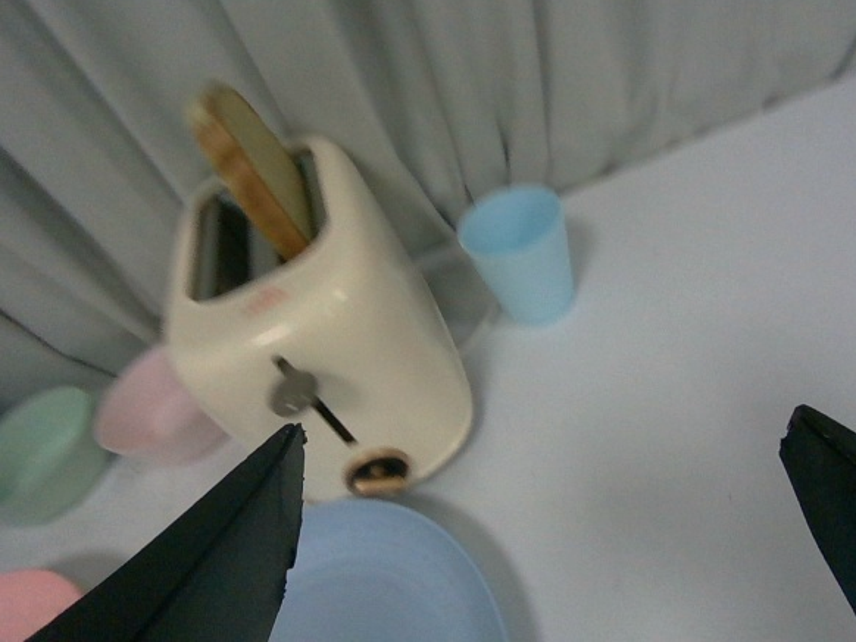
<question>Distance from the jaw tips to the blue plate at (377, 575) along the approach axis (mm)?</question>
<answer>135 mm from the fingertips.</answer>
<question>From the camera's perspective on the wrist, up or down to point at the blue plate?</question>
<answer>It has to go down to point at the blue plate.</answer>
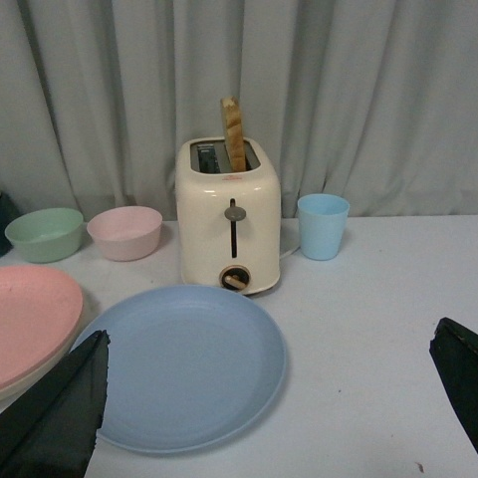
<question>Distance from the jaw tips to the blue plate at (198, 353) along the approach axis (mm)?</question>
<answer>243 mm from the fingertips.</answer>
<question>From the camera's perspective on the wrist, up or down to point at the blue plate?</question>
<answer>It has to go down to point at the blue plate.</answer>
